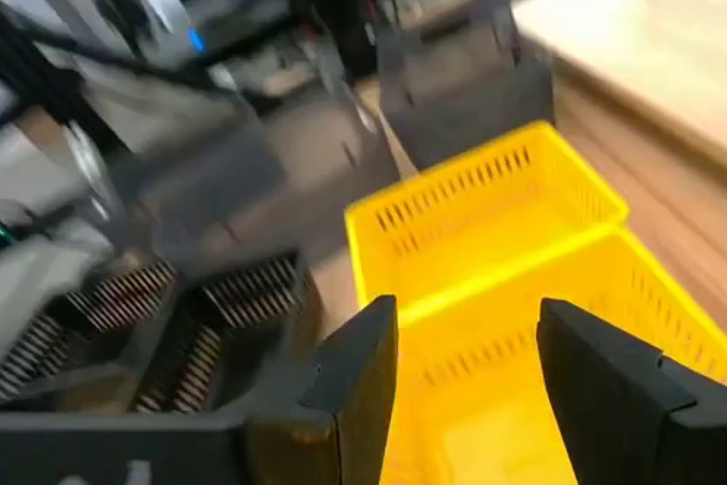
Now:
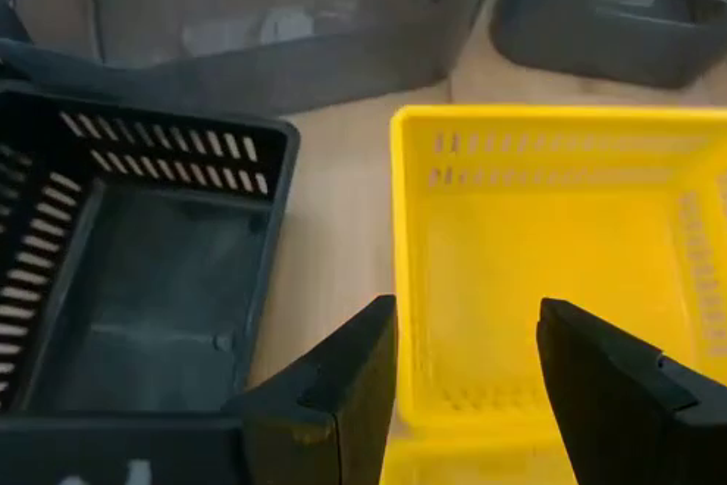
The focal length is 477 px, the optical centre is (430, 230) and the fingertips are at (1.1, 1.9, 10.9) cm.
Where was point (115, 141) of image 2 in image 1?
[228, 297]
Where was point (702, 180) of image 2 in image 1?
[552, 181]
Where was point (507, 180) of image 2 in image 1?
[437, 234]
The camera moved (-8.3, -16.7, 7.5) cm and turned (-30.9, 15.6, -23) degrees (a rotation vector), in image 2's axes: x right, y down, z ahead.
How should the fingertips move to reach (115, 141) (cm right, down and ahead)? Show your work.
Same point in image 1: (228, 297)
Lens distortion: small
Without the rotation = (228, 297) rotated by (30.9, -15.6, 23) degrees = (53, -133)
Disparity in y = -133 - 141 = -274 px
Pixels from centre = -133 - 230 = -363 px
Depth = (focal length * move down - pixels from centre * move ahead) / disparity = (477 * (-16.7) - (-363) * 7.5) / (-274) = (-7965.9 - (-2722.5)) / (-274) = -5243.4 / (-274) = 19.1 cm
Right of the camera = (x - centre x) * depth / focal length = (115 - 430) * 19.1 / 477 = -12.6 cm
Down from the camera = (y - centre y) * depth / focal length = (141 - 230) * 19.1 / 477 = -3.6 cm
From the fingertips = (right, down, depth) - fingertips = (-12.6, -3.6, 19.1) - (1.1, 1.9, 10.9) = (-13.7, -5.5, 8.2) cm
Would the fingertips close on that exact spot? no
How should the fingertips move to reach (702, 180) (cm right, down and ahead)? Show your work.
Same point in image 1: (552, 181)
Lens distortion: small
Without the rotation = (552, 181) rotated by (30.9, -15.6, 23) degrees = (499, -72)
Disparity in y = -72 - 180 = -252 px
Pixels from centre = -72 - 230 = -302 px
Depth = (focal length * move down - pixels from centre * move ahead) / disparity = (477 * (-16.7) - (-302) * 7.5) / (-252) = (-7965.9 - (-2265)) / (-252) = -5700.9 / (-252) = 22.6 cm
Right of the camera: about 13.0 cm
Down from the camera: about -2.4 cm
From the fingertips = (right, down, depth) - fingertips = (13.0, -2.4, 22.6) - (1.1, 1.9, 10.9) = (11.9, -4.3, 11.7) cm
Would the fingertips close on that exact spot? no
